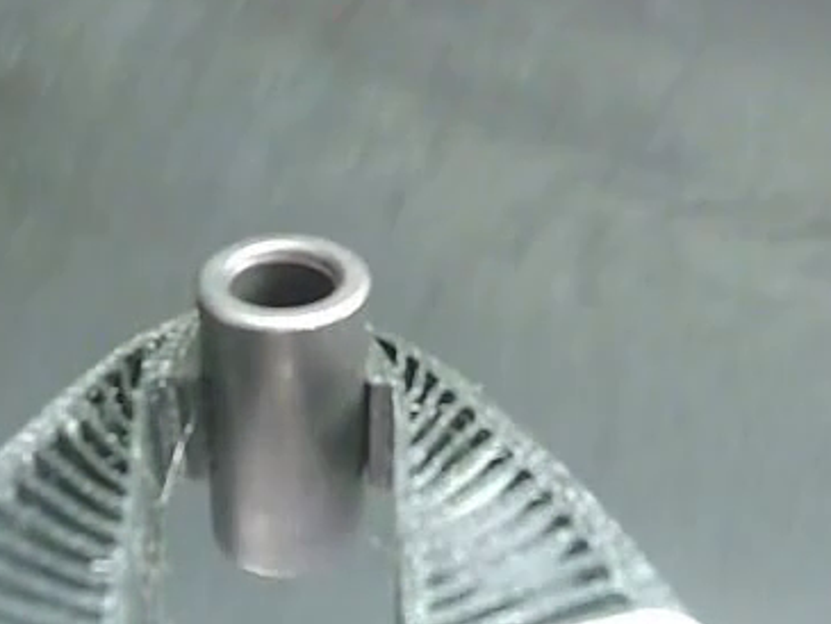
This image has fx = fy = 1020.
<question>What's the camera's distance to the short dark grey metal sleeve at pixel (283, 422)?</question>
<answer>~11.6 centimetres</answer>
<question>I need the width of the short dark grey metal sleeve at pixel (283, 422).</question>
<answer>~2.0 centimetres</answer>
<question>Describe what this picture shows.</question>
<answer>A hollow grey metal cylinder is held upright between two ribbed gripper fingers above a plain, blurry grey surface.</answer>
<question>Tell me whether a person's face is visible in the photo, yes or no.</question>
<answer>No, there is no face visible in the photo.</answer>
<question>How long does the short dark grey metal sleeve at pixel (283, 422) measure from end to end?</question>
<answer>~4.3 centimetres</answer>
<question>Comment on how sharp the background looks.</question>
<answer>The background is blurry, with little clear detail.</answer>
